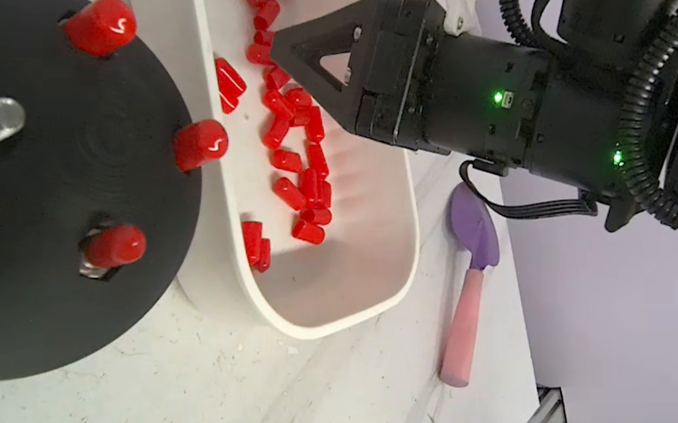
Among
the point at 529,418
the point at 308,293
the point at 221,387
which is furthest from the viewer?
the point at 529,418

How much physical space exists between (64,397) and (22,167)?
14.7 centimetres

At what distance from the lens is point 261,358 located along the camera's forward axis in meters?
0.351

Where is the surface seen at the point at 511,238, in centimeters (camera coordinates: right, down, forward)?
(23.3, 3.4, 75.8)

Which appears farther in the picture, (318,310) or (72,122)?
(318,310)

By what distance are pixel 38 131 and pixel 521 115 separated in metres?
0.196

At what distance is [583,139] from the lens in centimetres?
25.1

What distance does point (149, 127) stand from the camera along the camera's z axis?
0.176 meters

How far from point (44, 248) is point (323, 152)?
269 millimetres

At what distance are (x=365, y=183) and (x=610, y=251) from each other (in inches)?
16.86

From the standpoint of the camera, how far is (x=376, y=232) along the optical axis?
1.306 feet

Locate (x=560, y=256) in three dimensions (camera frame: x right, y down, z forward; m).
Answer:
(0.288, 0.054, 0.724)

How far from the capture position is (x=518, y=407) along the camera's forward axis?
633mm

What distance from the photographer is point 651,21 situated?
0.220 metres

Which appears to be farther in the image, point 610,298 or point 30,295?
point 610,298

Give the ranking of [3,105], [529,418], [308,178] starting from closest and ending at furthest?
[3,105], [308,178], [529,418]

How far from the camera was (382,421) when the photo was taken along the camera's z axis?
437 millimetres

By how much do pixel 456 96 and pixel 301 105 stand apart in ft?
0.486

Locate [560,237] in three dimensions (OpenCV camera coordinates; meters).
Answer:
(0.287, 0.031, 0.721)

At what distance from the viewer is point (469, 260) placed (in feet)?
1.934

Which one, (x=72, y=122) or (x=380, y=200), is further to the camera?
(x=380, y=200)

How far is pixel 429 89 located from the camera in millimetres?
283

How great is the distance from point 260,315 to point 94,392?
8.1cm
